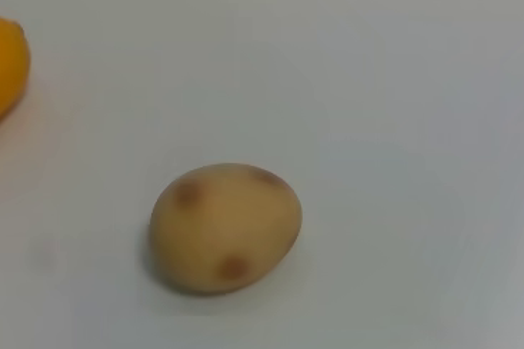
<question>How about the potato at <224, 229>, does it exceed 1.7 inches across?</question>
<answer>Yes</answer>
